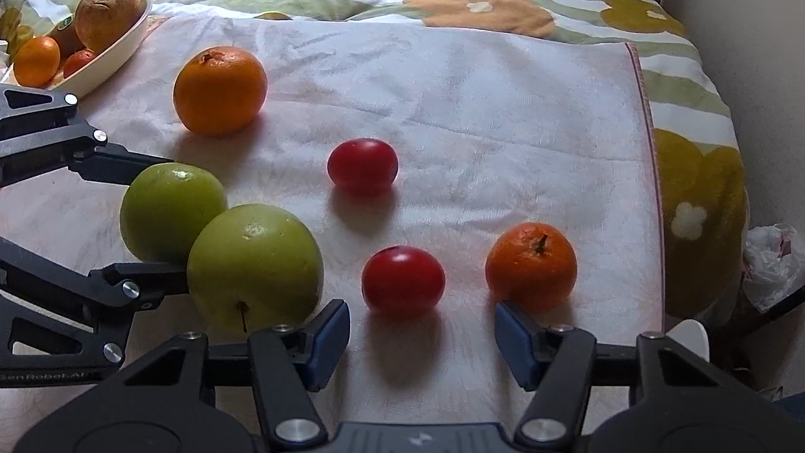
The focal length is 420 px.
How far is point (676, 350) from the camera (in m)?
0.08
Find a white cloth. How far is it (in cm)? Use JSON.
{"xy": [502, 128], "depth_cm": 24.7}
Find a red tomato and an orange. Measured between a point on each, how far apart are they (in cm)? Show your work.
Red tomato: at (402, 281), depth ≈ 16.0 cm
Orange: at (221, 88), depth ≈ 21.4 cm
Offset across the image ≈ 14.4 cm
Depth offset = 21.4 − 16.0 = 5.4 cm
Total distance = √(offset across the image² + depth offset²) = √(14.4² + 5.4²) = 15.4 cm
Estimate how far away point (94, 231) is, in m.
0.19
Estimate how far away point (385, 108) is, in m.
0.26
